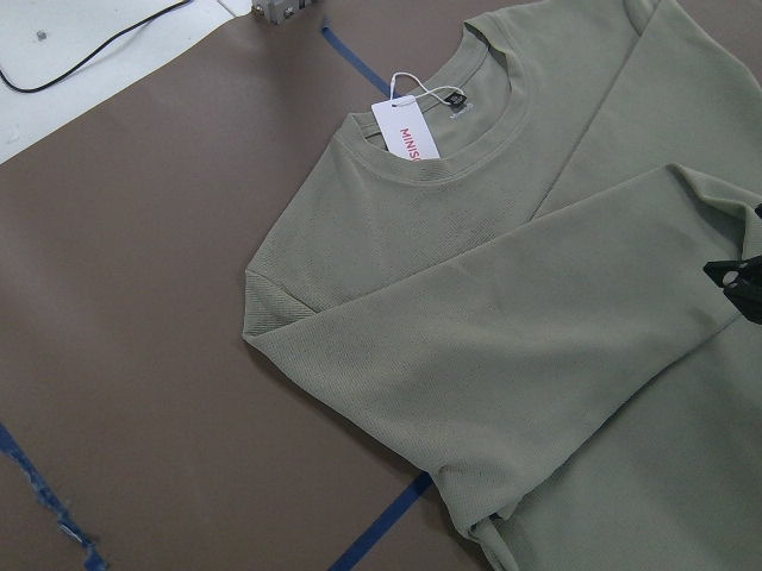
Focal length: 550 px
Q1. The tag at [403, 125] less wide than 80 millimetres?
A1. yes

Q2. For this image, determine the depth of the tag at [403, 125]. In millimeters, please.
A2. Looks like 480 millimetres.

